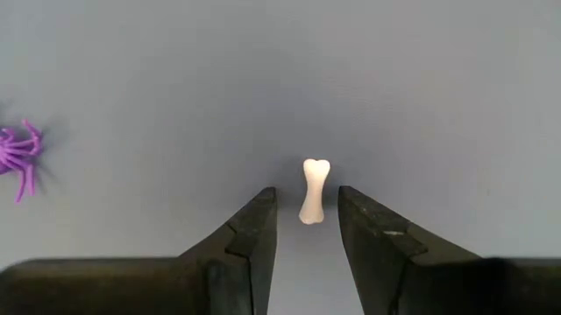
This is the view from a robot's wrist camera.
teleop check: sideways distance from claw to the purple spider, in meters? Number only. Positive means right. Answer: -0.103
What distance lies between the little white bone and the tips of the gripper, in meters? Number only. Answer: 0.007
